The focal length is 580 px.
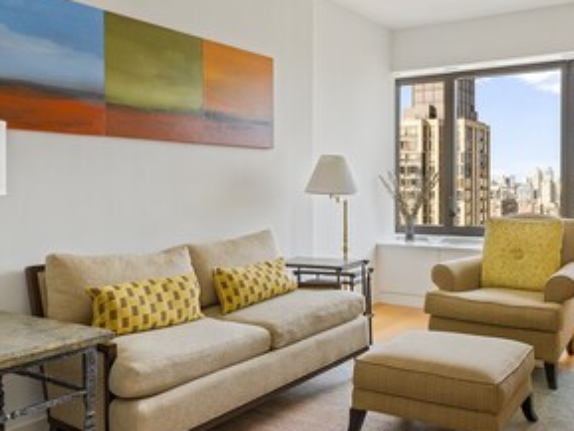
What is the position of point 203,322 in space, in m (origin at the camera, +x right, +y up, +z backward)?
(-0.38, -0.52, -2.97)

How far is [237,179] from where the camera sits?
4.00 m

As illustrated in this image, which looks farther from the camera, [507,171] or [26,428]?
[507,171]

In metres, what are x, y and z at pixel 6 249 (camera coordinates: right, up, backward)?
(-1.21, -0.14, -2.85)

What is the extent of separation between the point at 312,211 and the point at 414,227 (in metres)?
1.57

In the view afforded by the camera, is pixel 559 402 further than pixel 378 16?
No

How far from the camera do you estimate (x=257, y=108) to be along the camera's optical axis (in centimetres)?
407

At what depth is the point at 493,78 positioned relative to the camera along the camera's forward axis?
549cm

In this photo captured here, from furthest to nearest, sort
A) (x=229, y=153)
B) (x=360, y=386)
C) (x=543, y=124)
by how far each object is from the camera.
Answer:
(x=543, y=124), (x=229, y=153), (x=360, y=386)

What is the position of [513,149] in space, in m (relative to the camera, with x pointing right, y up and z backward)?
(2.25, 0.65, -5.37)

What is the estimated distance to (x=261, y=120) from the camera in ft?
13.5

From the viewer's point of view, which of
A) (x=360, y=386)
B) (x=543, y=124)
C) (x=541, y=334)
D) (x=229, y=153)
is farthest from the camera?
(x=543, y=124)

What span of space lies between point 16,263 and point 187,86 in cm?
137

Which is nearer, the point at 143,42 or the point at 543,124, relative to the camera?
the point at 143,42

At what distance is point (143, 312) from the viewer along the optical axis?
2.81 meters

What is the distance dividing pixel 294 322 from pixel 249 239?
0.85 m

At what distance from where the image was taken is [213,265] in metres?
3.47

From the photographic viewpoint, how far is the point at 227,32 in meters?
3.86

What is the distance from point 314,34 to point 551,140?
240 cm

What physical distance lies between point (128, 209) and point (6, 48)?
97cm

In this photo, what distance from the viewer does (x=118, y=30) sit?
10.6 feet

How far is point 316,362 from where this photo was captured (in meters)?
3.21

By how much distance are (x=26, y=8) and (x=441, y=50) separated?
392 centimetres
